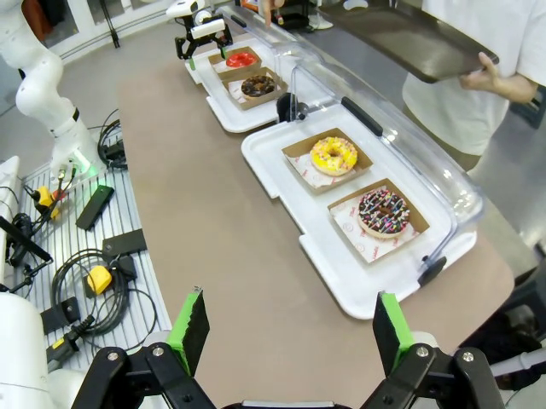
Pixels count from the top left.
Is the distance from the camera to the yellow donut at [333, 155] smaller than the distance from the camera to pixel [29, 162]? yes
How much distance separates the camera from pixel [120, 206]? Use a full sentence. The estimated depth of pixel [120, 206] from the camera is 0.813 m.
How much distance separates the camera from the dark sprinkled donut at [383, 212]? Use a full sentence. Measured from the camera, the dark sprinkled donut at [383, 212] is 0.520 m away.
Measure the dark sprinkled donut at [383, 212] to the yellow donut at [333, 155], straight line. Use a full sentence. The real-world distance between the dark sprinkled donut at [383, 212] and the yellow donut at [333, 155] is approximately 0.171 m.
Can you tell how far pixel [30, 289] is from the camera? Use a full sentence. Measured from the camera, pixel [30, 289] is 0.664 m away.
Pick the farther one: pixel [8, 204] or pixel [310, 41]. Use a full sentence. Checking pixel [8, 204] against pixel [310, 41], the farther from the camera turns out to be pixel [310, 41].
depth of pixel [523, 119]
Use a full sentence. The range from the camera to pixel [523, 119] is 1.985 m.
